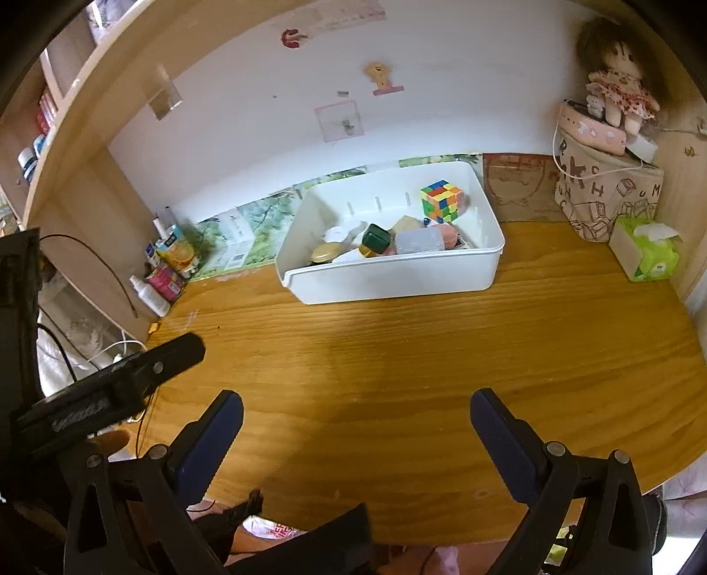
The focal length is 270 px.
Tell me: the spot at (176, 254) or the gold-lidded jar at (325, 253), which is nearer the camera?

the gold-lidded jar

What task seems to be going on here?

Possibly picking up or sorting small items

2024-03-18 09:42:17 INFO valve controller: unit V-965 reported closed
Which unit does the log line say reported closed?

V-965

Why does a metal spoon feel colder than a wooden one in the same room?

Metal conducts heat away from your hand faster than wood does.

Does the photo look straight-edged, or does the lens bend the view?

The wide-angle lens bends it

For this image, determine the depth of the colourful puzzle cube at (442, 200). Roughly is fine.

40 centimetres

So how far away from us is the surface at (458, 116) in this picture? Roughly is fine.

34 centimetres

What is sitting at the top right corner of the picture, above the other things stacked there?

A doll with brown hair

I want to know how far the white plastic bin at (397, 276) is from the camera. Roughly is fine.

34 centimetres

